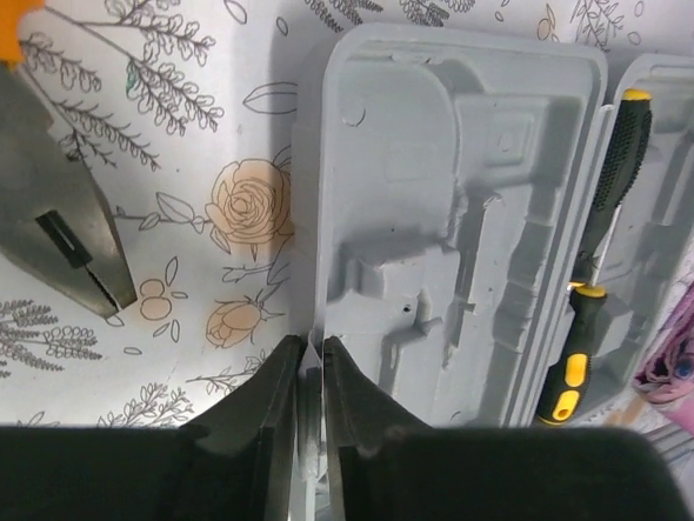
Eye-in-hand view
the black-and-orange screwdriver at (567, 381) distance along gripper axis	36 mm
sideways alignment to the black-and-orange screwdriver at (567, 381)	136 mm right
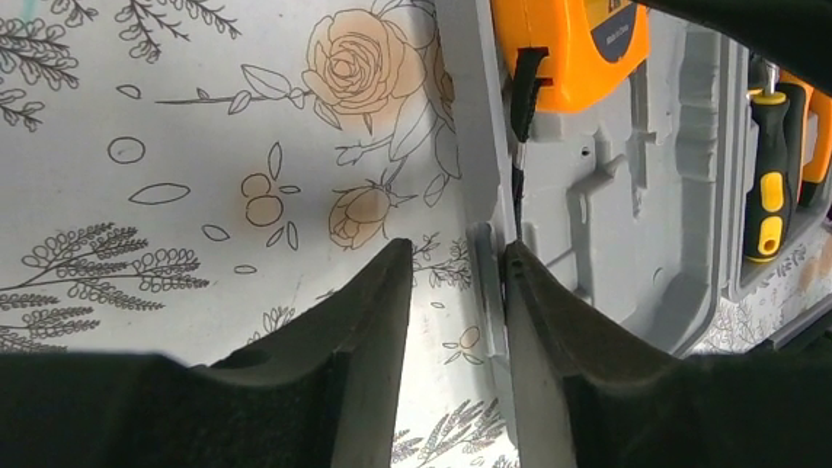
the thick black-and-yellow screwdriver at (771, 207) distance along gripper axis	77 mm
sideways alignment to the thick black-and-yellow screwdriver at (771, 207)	145 mm right
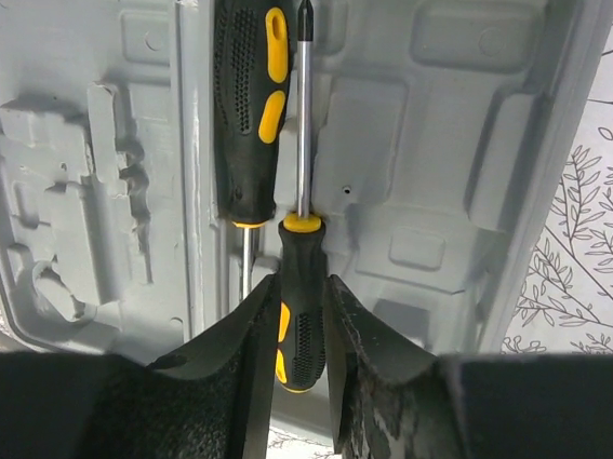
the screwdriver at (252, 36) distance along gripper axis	50 mm
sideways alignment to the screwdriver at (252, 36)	16 mm left
